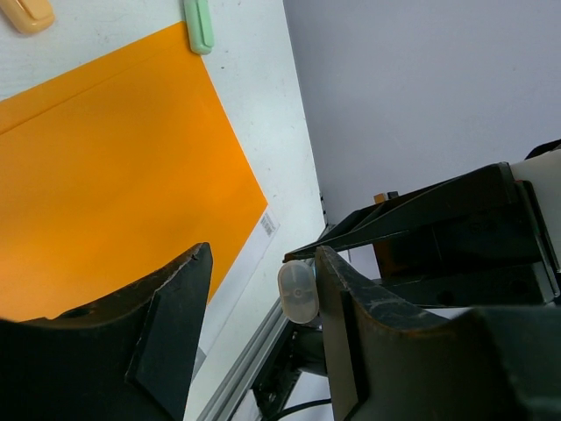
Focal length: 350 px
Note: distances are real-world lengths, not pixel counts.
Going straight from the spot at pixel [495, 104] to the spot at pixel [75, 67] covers 21 inches.
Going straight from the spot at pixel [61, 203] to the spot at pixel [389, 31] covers 20 inches.
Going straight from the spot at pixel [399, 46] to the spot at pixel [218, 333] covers 19 inches.
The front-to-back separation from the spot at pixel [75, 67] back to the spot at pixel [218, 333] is 4 inches.
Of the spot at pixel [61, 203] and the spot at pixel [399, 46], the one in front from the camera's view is the spot at pixel [61, 203].
